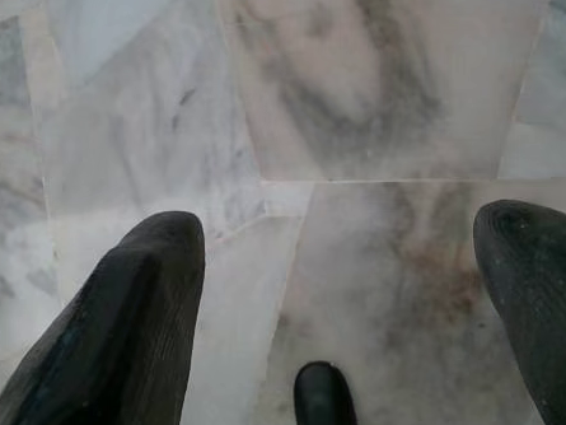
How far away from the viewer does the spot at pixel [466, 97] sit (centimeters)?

69.8 centimeters

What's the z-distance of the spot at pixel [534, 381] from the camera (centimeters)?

8.4 centimeters

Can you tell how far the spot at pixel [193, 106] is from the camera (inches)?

30.0 inches

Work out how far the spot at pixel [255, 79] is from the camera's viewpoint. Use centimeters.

75.0 centimeters

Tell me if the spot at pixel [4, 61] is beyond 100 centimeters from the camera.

No

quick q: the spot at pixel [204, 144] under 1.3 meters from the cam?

Yes

